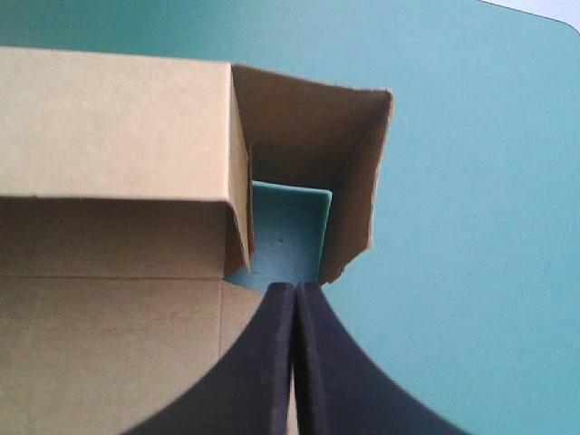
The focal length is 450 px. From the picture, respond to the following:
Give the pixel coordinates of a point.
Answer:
(296, 288)

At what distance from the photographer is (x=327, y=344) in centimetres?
8.7

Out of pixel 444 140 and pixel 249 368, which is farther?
pixel 444 140

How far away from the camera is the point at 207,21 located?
0.50 meters

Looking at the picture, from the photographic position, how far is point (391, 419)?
63mm

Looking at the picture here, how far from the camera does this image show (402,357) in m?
0.40

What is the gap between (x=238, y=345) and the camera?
3.41 inches

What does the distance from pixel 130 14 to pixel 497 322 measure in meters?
0.48

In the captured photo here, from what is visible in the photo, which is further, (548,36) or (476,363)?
(548,36)

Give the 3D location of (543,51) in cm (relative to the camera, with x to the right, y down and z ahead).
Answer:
(31.5, -18.0, 56.1)

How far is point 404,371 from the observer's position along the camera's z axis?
399 mm

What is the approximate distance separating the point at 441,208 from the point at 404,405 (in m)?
0.42

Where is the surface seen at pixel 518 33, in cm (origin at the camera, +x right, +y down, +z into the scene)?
(28.8, -20.4, 56.6)

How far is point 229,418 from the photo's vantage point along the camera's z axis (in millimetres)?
62

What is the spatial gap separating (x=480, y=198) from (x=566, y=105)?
0.18 meters

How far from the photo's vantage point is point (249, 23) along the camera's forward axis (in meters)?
0.52

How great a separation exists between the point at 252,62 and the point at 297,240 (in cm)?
21.1
